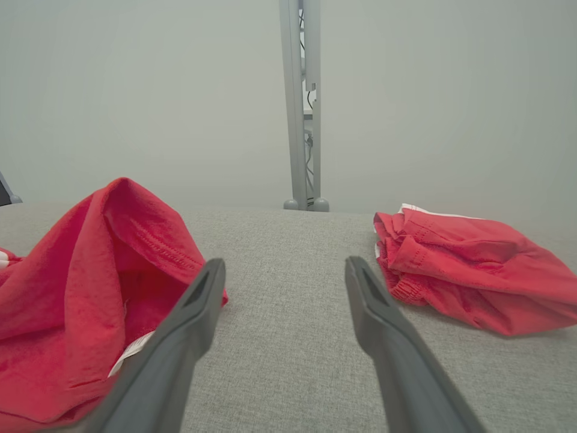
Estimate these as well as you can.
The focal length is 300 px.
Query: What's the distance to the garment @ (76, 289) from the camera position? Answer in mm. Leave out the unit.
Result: 184
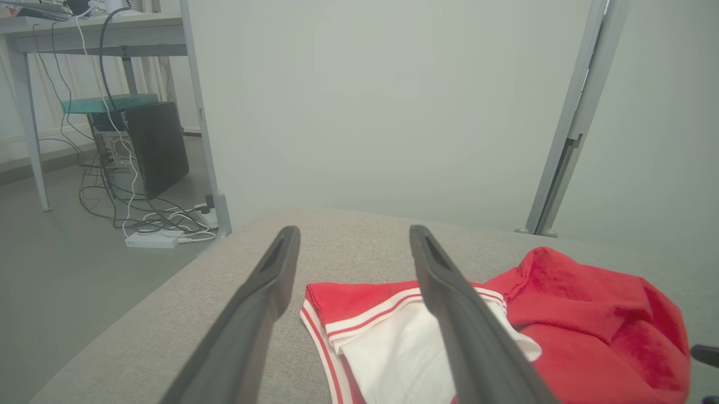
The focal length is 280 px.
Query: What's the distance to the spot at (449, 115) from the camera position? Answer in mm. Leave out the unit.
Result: 690
